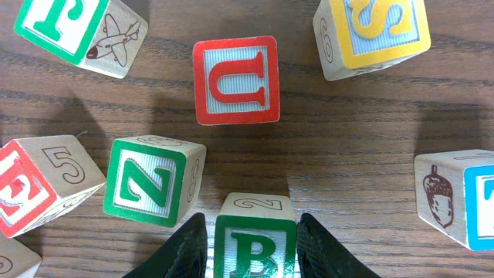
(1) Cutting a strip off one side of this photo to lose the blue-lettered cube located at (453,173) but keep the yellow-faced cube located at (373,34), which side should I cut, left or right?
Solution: right
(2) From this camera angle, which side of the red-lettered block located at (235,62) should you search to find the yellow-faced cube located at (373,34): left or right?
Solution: right
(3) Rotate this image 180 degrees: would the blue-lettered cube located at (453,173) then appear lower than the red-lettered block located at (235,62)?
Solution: no
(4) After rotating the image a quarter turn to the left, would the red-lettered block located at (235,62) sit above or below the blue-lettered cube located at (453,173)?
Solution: below
